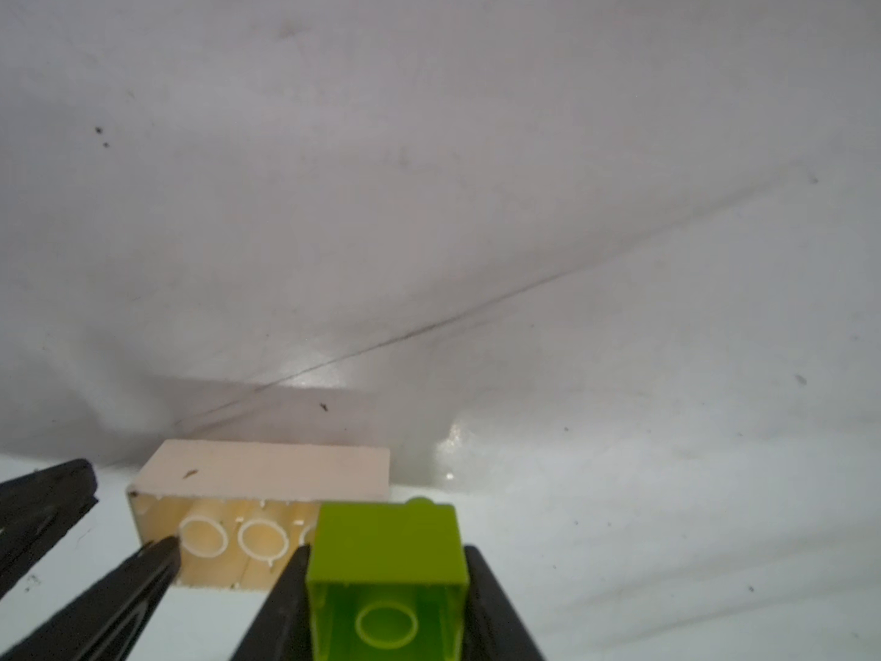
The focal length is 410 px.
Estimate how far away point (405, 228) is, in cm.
9.4
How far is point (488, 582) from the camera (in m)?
0.079
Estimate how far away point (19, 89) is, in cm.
8.8
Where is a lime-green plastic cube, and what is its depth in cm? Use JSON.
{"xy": [387, 564], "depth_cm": 8.2}
